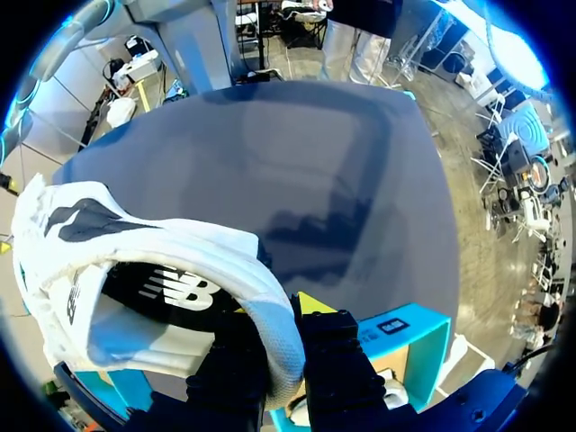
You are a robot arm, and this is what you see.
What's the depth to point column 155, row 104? The distance from the camera to point column 155, row 104 is 123.3 centimeters.
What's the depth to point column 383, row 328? The distance from the camera to point column 383, row 328 is 29.9 centimeters.
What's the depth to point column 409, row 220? The distance from the camera to point column 409, row 220 is 40.0 centimeters.
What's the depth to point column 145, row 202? The distance from the camera to point column 145, row 202 is 37.0 centimeters.
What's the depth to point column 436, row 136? The distance from the camera to point column 436, row 136 is 137.5 centimeters.
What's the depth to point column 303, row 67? The distance from the camera to point column 303, row 67 is 136.6 centimeters.
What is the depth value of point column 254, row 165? From the lens, point column 254, row 165 is about 39.5 centimeters away.
